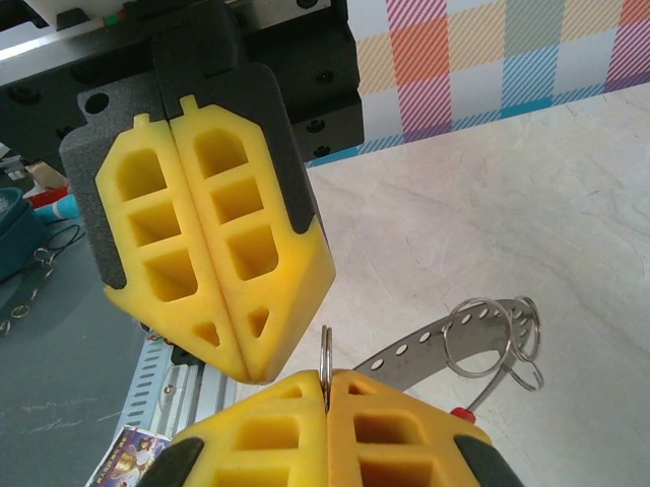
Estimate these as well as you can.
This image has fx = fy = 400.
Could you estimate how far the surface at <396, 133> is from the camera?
Roughly 72.0 centimetres from the viewpoint.
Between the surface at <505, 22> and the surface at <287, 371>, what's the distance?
They're about 60.2 centimetres apart.
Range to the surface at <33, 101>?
Around 10.1 centimetres.
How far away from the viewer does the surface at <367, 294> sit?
The surface at <367, 294> sits about 45.5 centimetres away.
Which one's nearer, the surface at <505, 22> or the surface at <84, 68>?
The surface at <84, 68> is closest.
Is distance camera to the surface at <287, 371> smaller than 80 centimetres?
yes
